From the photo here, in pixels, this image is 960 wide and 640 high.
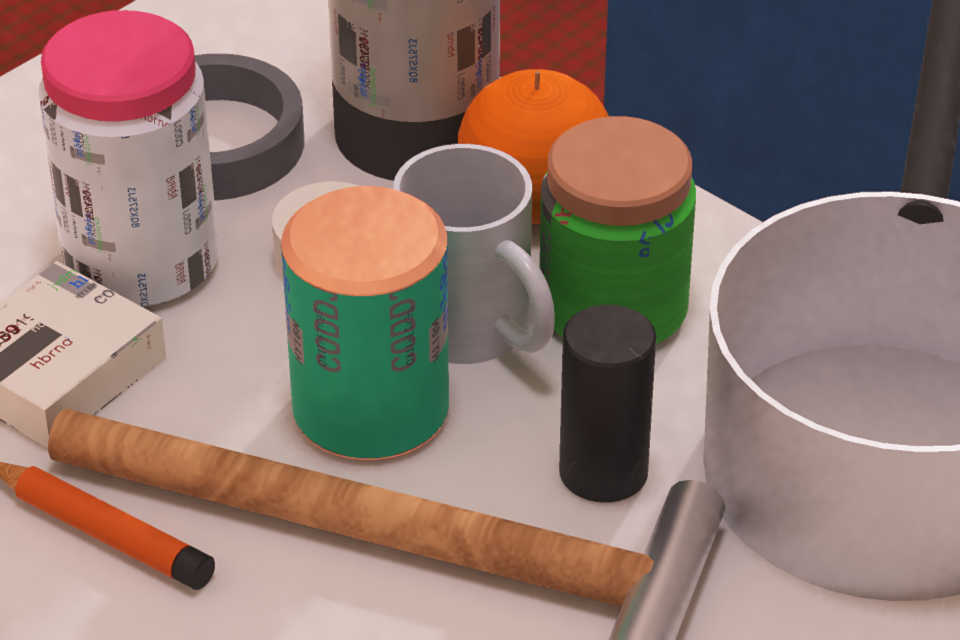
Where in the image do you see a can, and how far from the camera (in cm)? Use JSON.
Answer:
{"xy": [367, 321], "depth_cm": 114.7}

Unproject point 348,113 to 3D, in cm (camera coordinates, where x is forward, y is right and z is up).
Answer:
(135.3, -6.8, 10.7)

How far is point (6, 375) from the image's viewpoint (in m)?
1.213

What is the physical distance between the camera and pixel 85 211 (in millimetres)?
1247

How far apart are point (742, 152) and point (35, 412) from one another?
0.783m

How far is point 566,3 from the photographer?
2.692m

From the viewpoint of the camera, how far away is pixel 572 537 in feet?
3.745

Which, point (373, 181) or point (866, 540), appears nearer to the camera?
point (866, 540)

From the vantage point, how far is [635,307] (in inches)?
48.78

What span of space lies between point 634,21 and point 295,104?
550 mm

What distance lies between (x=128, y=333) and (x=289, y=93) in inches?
7.99

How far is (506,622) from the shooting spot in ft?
3.729

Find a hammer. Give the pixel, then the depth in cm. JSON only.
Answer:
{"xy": [421, 522], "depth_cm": 114.9}

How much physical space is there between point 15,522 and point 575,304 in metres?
0.281

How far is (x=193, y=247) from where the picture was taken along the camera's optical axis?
4.185 ft

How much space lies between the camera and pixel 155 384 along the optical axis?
124.9 centimetres

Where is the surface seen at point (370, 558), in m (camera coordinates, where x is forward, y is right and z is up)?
(1.165, -0.049, -0.106)

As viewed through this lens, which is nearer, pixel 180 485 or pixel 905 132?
pixel 180 485

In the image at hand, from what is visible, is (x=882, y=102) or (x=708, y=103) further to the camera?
(x=708, y=103)
